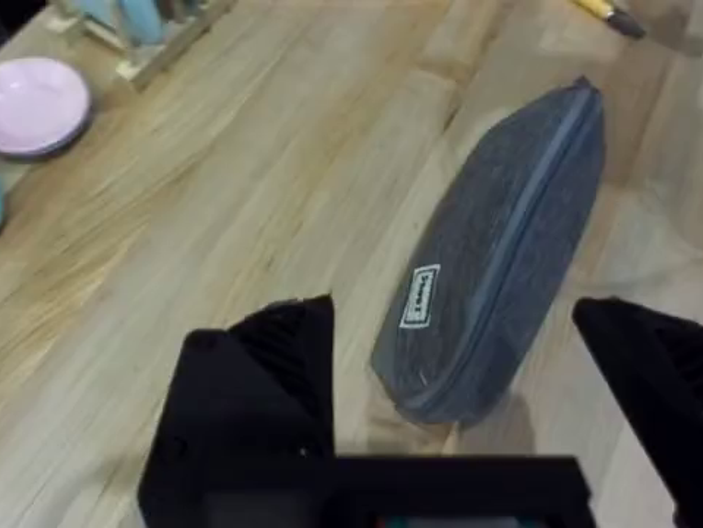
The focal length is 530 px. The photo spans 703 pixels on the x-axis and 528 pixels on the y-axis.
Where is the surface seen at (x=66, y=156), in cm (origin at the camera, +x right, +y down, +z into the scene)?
(-19.3, -7.3, 35.6)

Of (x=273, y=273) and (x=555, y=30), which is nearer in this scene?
(x=273, y=273)

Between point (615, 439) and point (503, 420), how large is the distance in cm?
6.8

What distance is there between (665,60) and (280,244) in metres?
0.356

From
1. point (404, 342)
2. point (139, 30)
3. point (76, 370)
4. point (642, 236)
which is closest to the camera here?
point (404, 342)

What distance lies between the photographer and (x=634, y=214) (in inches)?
15.22

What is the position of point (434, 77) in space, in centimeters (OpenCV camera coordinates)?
(6.4, -14.4, 41.7)

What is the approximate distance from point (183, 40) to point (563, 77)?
296 mm

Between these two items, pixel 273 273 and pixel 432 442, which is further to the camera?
pixel 273 273

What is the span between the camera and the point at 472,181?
0.308 meters

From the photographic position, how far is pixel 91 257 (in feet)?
1.082

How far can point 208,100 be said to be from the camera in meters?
0.386

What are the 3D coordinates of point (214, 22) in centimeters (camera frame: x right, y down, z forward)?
(-10.7, -18.8, 41.5)

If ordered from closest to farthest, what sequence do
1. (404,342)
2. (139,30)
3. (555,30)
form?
(404,342) < (139,30) < (555,30)

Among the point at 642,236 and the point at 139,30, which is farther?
the point at 642,236

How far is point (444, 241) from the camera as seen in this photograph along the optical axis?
283mm

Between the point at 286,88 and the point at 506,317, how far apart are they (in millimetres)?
237

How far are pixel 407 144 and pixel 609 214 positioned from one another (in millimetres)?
151

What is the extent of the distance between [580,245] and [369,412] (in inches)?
7.35

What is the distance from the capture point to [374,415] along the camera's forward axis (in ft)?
1.018

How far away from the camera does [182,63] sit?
39.7 centimetres

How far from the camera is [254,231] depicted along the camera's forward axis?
13.74 inches

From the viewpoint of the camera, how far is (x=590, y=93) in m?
0.316
